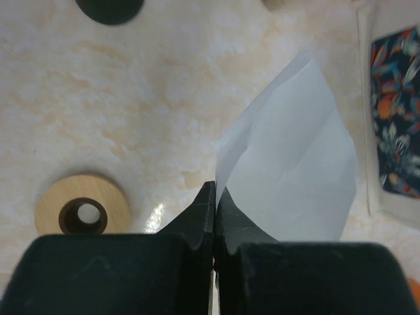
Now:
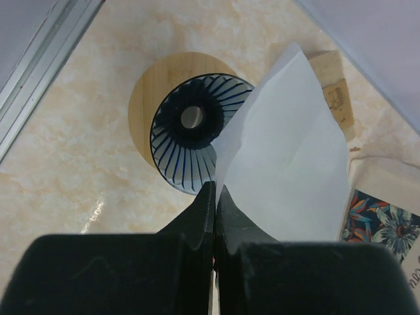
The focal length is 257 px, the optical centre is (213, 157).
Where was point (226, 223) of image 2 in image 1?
on the gripper
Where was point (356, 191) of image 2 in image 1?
[372, 44]
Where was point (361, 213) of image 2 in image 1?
[385, 63]
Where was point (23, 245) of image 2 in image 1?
[0, 168]
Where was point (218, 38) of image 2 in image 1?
out of view
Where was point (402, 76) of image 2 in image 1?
out of view
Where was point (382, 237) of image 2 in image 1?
[416, 69]
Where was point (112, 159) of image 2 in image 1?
[65, 60]
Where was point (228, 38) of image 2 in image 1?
out of view
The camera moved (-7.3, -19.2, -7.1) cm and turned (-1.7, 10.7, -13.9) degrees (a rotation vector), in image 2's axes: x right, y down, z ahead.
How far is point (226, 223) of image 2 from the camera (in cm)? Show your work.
In image 1: it moves with the camera, so can't triangulate
Depth by eye ≈ 8.7 cm
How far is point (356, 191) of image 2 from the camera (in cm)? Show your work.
In image 1: (372, 44)
Lens distortion: small
Without the rotation = (372, 44) rotated by (1.7, -10.7, 13.9) degrees = (334, 79)
Shift in y = 79 - 191 = -112 px
Pixels from centre = 79 - 157 = -78 px
Depth = (focal length · move down - pixels from centre · move ahead) / shift = (257 · (-19.2) - (-78) · (-7.1)) / (-112) = (-4934.4 - 553.8) / (-112) = -5488.2 / (-112) = 49.0 cm
